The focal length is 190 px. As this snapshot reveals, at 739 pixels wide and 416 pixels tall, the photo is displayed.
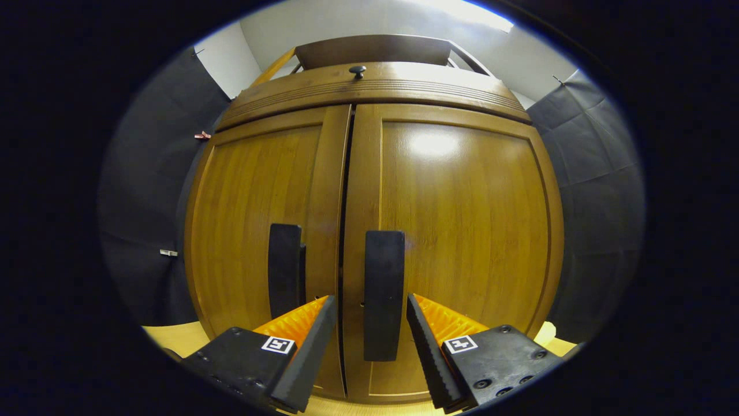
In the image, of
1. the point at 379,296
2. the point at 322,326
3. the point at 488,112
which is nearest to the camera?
the point at 322,326

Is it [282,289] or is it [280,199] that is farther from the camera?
[280,199]

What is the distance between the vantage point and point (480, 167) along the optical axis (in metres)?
0.176

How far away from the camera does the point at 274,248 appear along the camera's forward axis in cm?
14.3

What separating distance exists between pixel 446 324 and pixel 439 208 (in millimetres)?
121

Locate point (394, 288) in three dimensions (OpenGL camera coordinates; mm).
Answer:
(17, -64, -126)

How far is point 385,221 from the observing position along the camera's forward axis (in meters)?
0.176

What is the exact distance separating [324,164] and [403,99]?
0.148 meters

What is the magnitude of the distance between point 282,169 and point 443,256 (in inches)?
8.15

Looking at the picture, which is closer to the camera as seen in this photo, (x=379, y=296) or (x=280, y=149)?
(x=379, y=296)

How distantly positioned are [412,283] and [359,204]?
10.1cm

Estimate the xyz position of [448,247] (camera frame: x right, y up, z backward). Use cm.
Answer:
(7.5, -3.8, -16.5)

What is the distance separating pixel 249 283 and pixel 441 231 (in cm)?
22.8

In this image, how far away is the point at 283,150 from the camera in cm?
20.1

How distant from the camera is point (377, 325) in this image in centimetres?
12.2

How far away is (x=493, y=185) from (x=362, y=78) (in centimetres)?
26.2

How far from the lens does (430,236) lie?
0.554 ft

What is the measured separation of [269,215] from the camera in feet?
0.609

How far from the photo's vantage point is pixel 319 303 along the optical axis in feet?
0.411

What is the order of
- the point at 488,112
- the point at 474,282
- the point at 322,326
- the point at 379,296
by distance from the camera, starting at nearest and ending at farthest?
the point at 322,326
the point at 379,296
the point at 474,282
the point at 488,112

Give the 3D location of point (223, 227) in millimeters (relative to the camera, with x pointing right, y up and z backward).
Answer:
(-195, -23, -187)

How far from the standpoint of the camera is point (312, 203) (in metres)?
0.184

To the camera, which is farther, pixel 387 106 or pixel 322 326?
pixel 387 106
